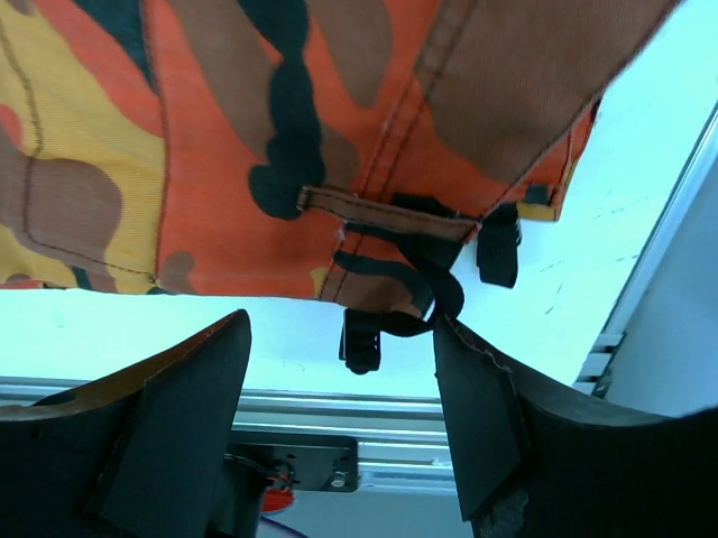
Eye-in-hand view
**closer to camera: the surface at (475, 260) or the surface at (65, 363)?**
the surface at (475, 260)

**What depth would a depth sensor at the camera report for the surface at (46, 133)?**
approx. 15.0 cm

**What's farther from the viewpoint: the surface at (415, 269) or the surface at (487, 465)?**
the surface at (415, 269)

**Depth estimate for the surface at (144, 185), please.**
approx. 15.4 cm

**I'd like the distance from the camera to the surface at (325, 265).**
approx. 17.1 cm

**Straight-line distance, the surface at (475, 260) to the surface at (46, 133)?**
approx. 18.2 cm

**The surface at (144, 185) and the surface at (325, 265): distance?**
approx. 7.1 cm

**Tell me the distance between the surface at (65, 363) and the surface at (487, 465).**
approx. 29.1 cm

